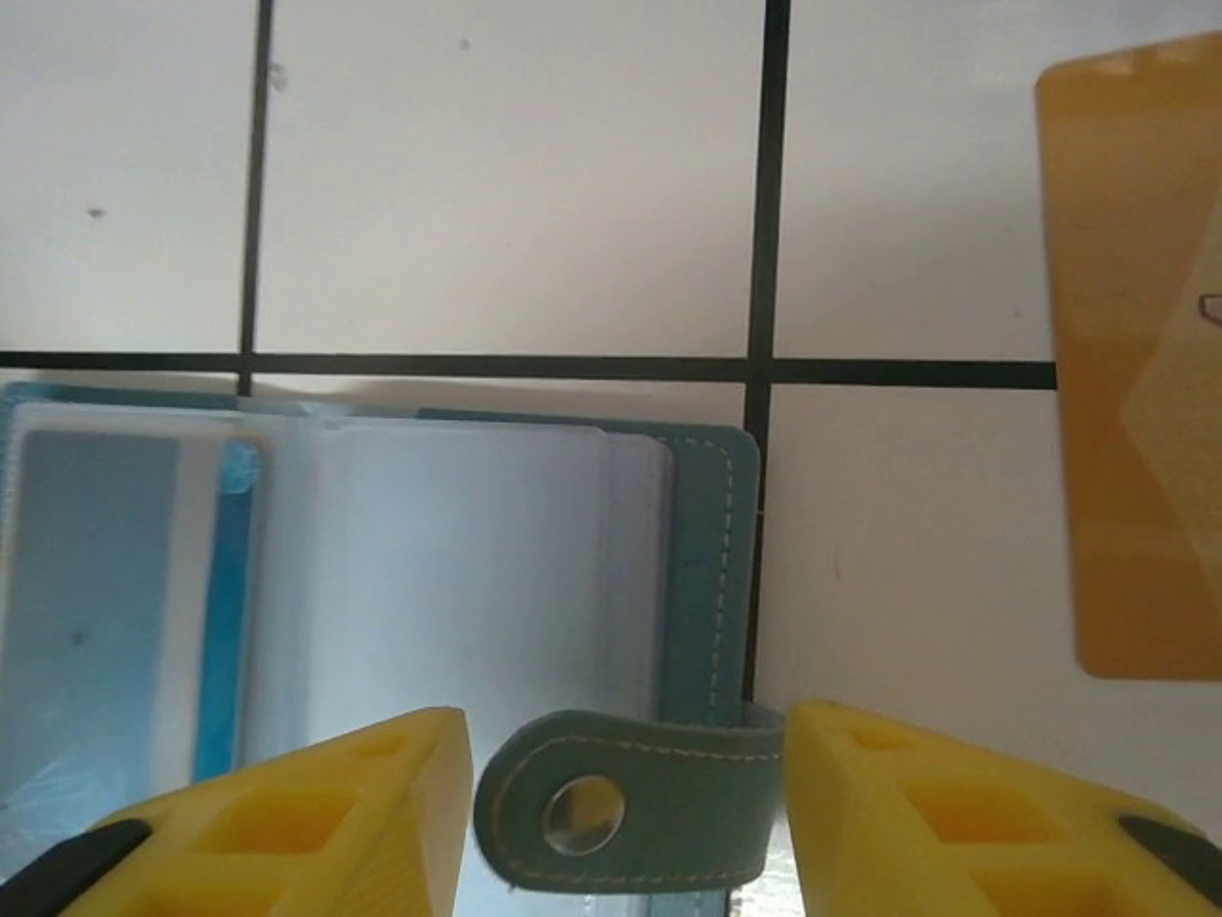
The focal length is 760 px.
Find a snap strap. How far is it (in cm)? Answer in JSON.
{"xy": [631, 803], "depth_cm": 9.9}
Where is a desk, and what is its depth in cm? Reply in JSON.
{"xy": [516, 172], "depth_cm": 13.0}
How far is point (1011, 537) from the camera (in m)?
0.107
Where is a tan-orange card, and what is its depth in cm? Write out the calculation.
Position in the image: (1140, 363)
Opposite edges: (1129, 50), (1129, 679)
Size in pixels = 679 - 50 = 629 px
Real size ≈ 8.6 cm
Depth = focal length · real size / size in pixels = 760 · 8.6 / 629 = 10.4 cm
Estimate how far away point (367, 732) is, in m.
0.082
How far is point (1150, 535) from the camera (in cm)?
10.1
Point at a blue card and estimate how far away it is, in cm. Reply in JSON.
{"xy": [231, 593], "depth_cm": 13.7}
